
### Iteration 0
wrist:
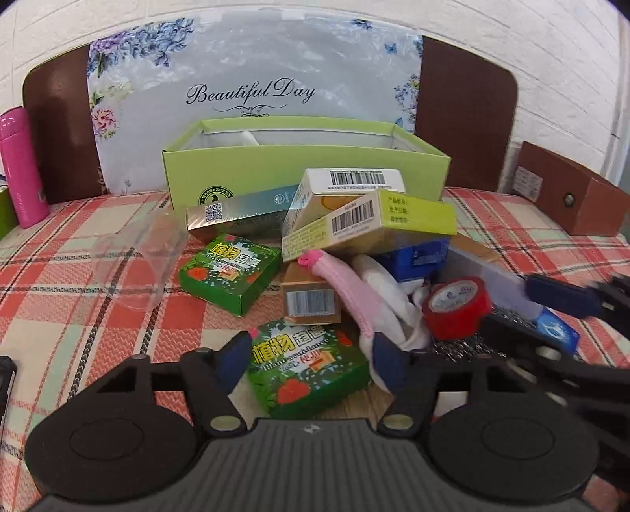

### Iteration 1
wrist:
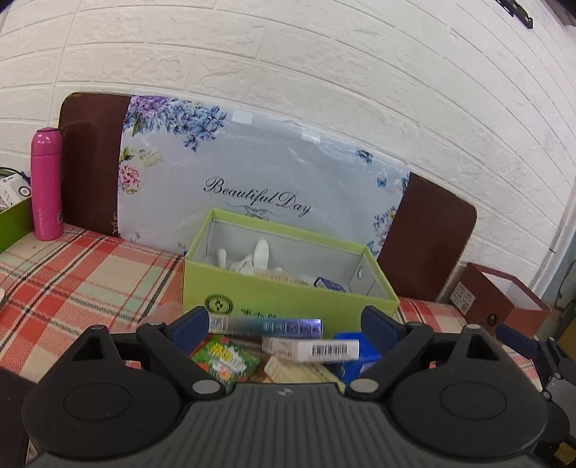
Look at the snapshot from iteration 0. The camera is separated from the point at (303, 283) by fifteen centimetres.
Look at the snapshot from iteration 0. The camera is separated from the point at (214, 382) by eight centimetres.
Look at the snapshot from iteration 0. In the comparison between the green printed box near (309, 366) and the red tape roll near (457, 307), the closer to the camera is the green printed box.
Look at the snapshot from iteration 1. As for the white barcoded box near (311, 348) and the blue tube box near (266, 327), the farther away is the blue tube box.
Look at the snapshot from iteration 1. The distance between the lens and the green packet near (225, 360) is twenty-six centimetres.
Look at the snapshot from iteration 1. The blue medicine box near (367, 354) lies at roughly twenty-seven centimetres from the camera.
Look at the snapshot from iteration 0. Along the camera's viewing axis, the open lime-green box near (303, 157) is twenty-four centimetres out.
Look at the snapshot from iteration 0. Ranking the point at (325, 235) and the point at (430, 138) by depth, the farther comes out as the point at (430, 138).
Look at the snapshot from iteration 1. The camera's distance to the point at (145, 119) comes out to thirty-four centimetres.
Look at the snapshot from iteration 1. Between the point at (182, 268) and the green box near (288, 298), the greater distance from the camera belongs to the point at (182, 268).
